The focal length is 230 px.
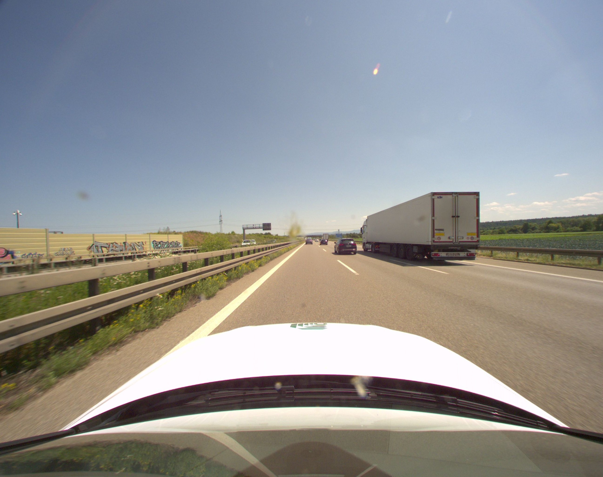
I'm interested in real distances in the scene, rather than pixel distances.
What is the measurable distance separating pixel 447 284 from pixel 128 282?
8.89m

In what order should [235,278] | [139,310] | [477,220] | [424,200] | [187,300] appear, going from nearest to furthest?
[139,310] < [187,300] < [235,278] < [477,220] < [424,200]

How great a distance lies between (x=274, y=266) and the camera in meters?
13.3

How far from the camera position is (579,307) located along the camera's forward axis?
16.0ft

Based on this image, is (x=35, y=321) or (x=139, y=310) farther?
(x=139, y=310)

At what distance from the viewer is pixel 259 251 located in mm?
15608

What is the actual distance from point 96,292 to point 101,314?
116 centimetres

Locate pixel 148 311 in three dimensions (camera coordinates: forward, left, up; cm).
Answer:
(414, 288, -136)

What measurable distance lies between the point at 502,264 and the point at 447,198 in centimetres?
554

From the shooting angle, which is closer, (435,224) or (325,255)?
(435,224)

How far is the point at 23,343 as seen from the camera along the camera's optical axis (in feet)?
7.92

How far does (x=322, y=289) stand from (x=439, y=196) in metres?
8.73

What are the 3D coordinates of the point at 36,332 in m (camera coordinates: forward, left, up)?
(2.55, 3.05, -1.06)

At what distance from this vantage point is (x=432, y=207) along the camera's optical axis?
486 inches

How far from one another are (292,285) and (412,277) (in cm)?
481

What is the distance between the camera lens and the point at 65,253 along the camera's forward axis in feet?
84.4

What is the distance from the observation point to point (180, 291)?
5.76 metres

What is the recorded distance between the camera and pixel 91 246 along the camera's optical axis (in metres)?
28.7

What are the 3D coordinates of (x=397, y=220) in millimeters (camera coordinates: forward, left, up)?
(17087, -6977, 1214)

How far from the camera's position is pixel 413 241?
1453 cm

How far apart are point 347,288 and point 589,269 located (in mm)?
11786

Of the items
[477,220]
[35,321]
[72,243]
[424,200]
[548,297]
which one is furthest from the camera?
[72,243]

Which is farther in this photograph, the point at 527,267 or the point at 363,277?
the point at 527,267
